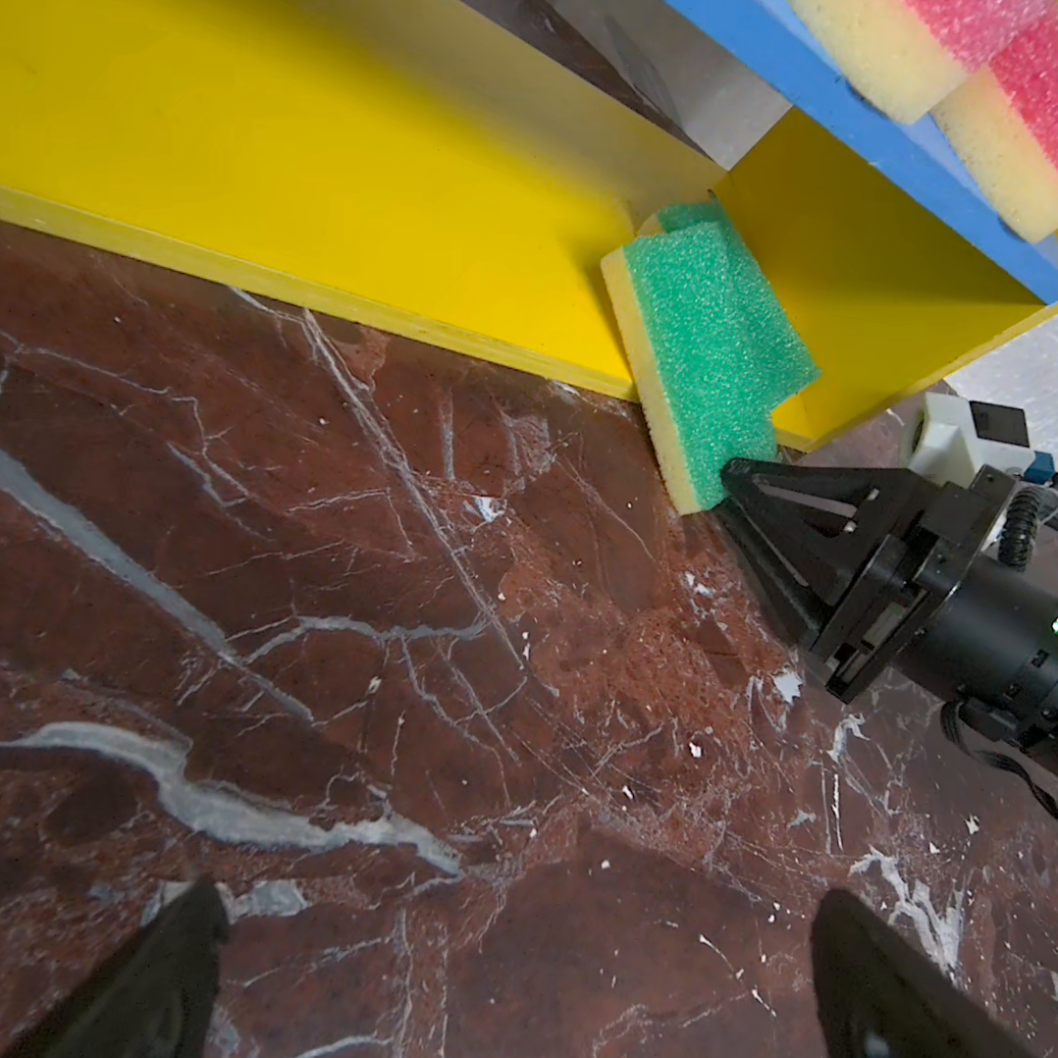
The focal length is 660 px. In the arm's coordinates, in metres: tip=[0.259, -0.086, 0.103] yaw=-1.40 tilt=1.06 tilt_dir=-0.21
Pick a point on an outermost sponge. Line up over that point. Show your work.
Outermost sponge: at (710, 342)
Spot straight below the gripper: (291, 931)
Offset right in the picture ~ 0.149 m
Offset up in the picture ~ 0.229 m
Picture right, in the arm's axes = (cos(yaw), sin(yaw)) = (cos(-1.40), sin(-1.40)) = (0.170, -0.985)
Picture up, in the arm's axes = (-sin(yaw), cos(yaw)) = (0.985, 0.170)
Move = offset right * picture right + offset up * picture up = 0.149 * (0.170, -0.985) + 0.229 * (0.985, 0.170) = (0.251, -0.108) m
New position = tip + move = (0.259, -0.086) + (0.251, -0.108) = (0.510, -0.194) m
Length of the move = sqrt(0.251**2 + (-0.108)**2) = 0.273 m
Lined up before the move (within 0.02 m)? 0.273 >= 0.02, so no
